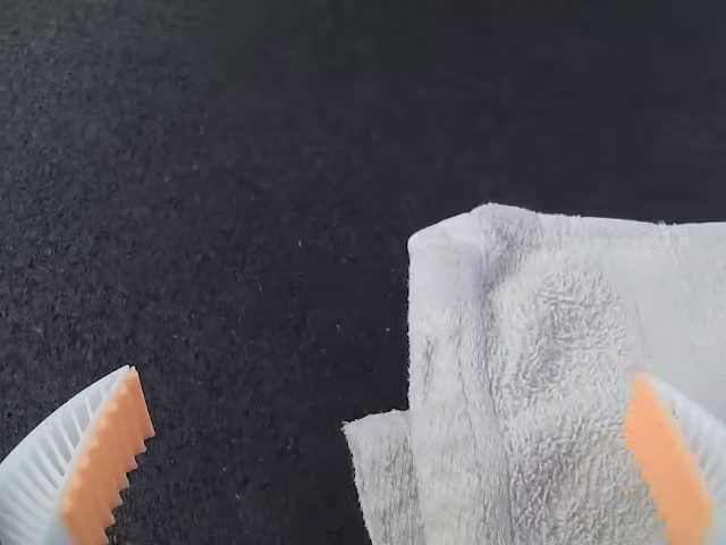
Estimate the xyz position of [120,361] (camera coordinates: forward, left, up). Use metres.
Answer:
(0.163, 0.077, -0.022)

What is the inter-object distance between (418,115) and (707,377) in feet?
0.421

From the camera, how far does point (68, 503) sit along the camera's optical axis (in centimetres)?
8.2

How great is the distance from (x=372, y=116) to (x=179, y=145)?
66 millimetres

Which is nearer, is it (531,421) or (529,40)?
(531,421)

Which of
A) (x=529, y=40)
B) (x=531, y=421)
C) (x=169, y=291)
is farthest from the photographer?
(x=529, y=40)

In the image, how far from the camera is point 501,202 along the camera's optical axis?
192mm

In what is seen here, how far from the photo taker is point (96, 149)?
19.5 cm

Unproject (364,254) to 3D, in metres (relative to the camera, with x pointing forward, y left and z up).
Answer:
(0.181, 0.008, 0.008)

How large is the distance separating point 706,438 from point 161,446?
133 millimetres

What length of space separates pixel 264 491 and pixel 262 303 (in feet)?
0.173

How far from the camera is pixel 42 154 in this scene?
0.194 m

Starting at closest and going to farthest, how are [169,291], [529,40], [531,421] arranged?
1. [531,421]
2. [169,291]
3. [529,40]

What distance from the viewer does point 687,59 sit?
0.233 m

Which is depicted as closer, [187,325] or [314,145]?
[187,325]

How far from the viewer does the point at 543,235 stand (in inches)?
7.20

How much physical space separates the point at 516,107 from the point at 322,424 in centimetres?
12.7

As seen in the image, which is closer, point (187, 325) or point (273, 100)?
point (187, 325)

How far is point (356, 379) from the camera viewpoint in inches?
6.49

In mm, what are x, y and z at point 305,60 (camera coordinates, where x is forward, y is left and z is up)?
(215, 31, 82)

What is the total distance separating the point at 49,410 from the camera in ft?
0.507

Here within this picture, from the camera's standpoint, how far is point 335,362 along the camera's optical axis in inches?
6.56

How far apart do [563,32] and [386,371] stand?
0.161 meters
